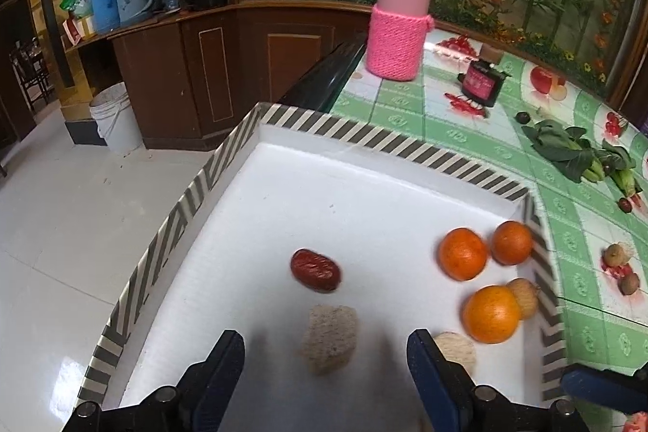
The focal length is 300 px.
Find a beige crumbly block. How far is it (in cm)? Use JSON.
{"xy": [330, 339], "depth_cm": 13.1}
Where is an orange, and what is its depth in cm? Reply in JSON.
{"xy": [490, 313], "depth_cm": 13.9}
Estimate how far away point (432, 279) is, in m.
0.174
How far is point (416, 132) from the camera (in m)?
0.279
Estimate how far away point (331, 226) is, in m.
0.186
